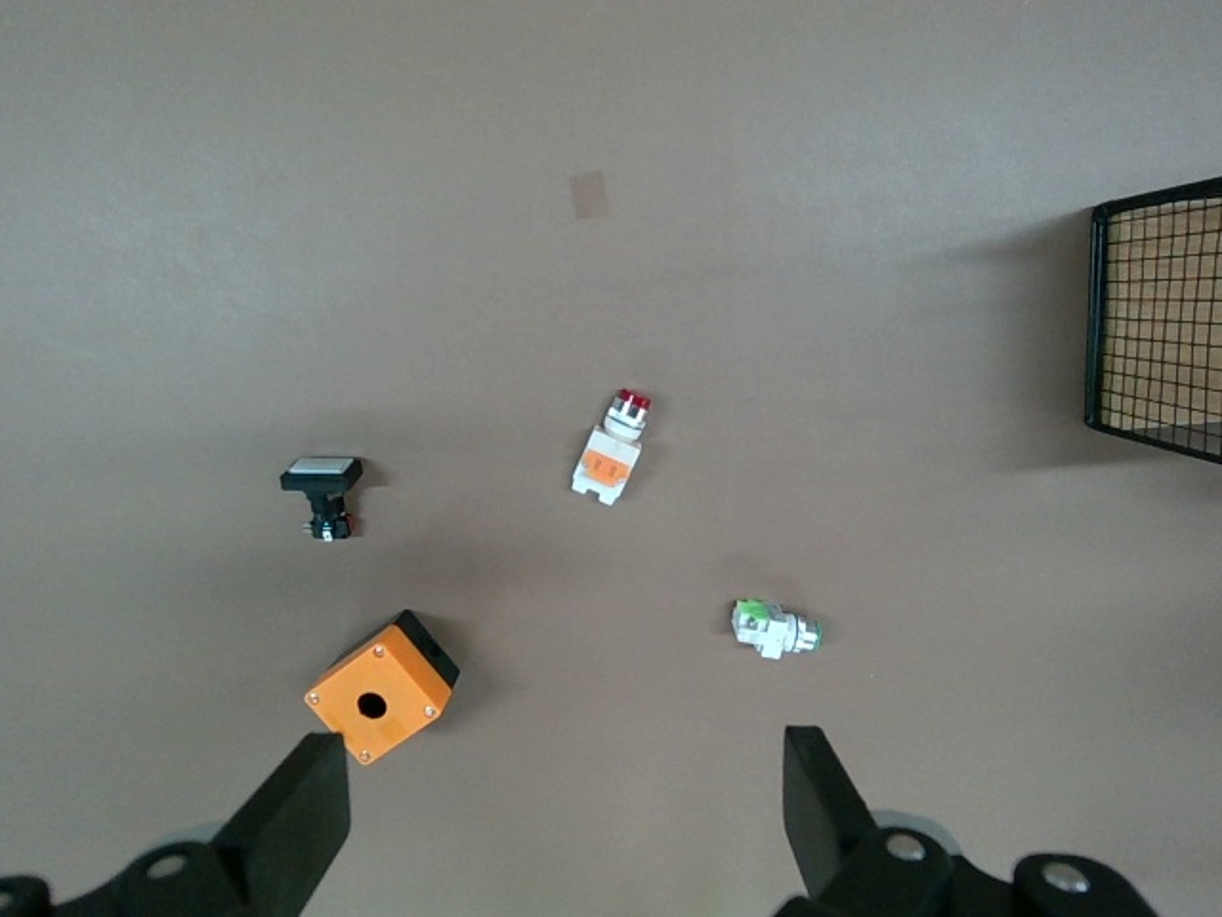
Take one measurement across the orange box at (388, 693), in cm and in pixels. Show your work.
Real span ≈ 7.4 cm
Edges: (353, 651), (419, 730)
Span in pixels = sqrt((419 - 353)^2 + (730 - 651)^2) = 103 px
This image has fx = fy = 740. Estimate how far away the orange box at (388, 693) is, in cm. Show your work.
Distance = focal length * real span / span in pixels = 740 * 7.4 / 103 = 53.2 cm
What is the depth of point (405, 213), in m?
0.523
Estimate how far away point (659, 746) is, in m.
0.615
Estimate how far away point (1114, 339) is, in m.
0.523
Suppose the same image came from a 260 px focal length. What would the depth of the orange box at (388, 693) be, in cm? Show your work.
Distance = focal length * real span / span in pixels = 260 * 7.4 / 103 = 18.7 cm
